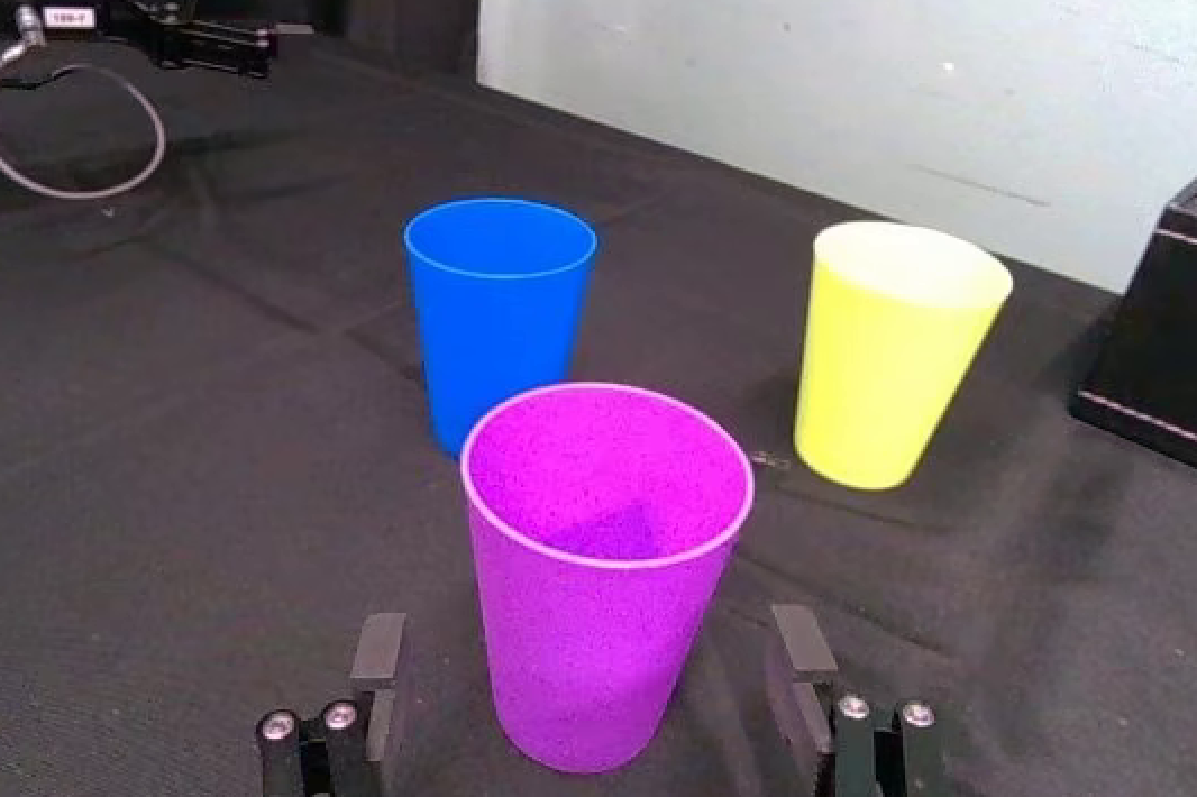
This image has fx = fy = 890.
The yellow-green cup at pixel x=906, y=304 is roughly 5.3 centimetres across.
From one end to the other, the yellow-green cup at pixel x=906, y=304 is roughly 9.5 centimetres.
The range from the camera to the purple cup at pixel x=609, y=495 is 23.5 centimetres.
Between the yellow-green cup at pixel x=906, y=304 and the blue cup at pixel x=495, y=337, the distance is 12.7 centimetres.
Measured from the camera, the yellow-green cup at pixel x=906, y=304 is 27.1 centimetres away.
